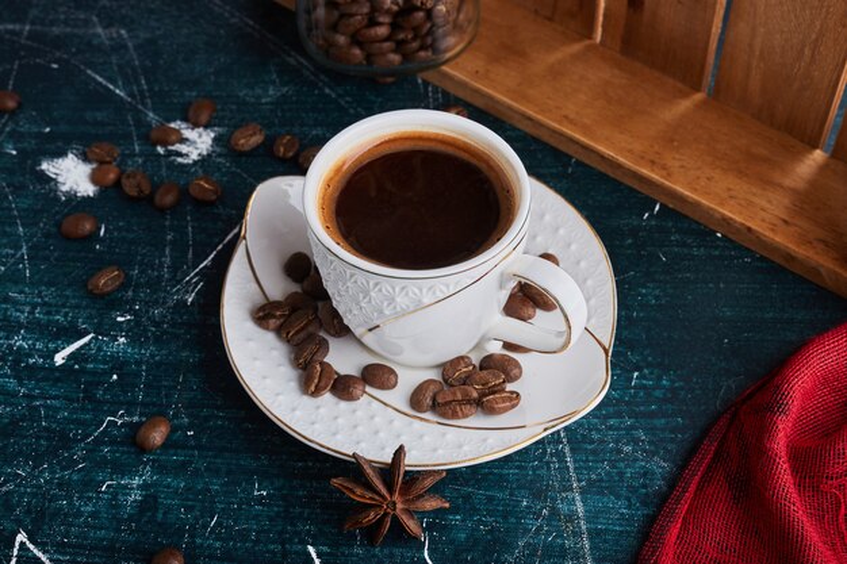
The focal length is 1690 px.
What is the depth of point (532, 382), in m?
0.60
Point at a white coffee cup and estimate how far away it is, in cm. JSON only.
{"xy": [444, 291], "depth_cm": 57.3}
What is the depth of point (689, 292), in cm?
65.5
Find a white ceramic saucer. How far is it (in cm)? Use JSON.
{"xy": [391, 409], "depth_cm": 59.8}
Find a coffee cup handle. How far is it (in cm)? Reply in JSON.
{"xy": [558, 295], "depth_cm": 57.0}
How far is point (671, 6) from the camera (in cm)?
69.5
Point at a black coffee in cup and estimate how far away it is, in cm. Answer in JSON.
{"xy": [417, 202], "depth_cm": 60.2}
